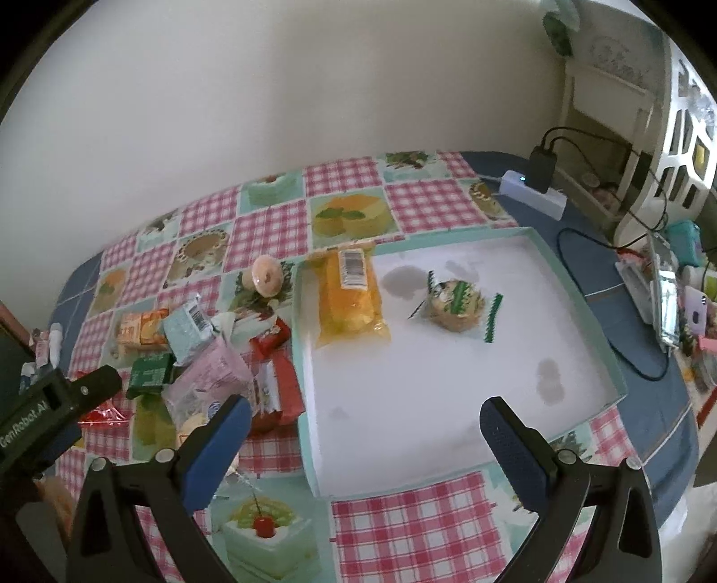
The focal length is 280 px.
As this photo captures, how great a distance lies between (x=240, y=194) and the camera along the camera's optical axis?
0.419 meters

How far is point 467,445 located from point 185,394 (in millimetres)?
250

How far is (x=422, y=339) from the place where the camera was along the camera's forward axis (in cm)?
25.3

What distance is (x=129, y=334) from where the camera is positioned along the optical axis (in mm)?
256

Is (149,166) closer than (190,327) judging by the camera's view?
No

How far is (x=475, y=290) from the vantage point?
25.3 centimetres

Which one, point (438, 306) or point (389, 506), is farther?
point (438, 306)

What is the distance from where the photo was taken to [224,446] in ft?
0.255

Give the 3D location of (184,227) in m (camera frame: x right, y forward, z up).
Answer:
(-0.325, 0.407, 0.162)

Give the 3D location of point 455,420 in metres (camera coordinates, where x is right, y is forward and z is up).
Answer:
(0.077, 0.208, -0.087)

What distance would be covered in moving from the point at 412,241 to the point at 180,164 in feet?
1.582

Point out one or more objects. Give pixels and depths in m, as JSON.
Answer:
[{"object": "red-and-white wrapped snack bars", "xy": [274, 389], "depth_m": 0.185}]

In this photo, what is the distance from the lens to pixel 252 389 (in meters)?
0.208

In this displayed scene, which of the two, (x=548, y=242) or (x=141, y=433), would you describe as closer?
(x=141, y=433)

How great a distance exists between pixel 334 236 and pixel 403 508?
31.8 centimetres

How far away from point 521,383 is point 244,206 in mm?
466

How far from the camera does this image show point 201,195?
1.498 feet

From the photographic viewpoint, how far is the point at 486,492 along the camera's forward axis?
0.171m
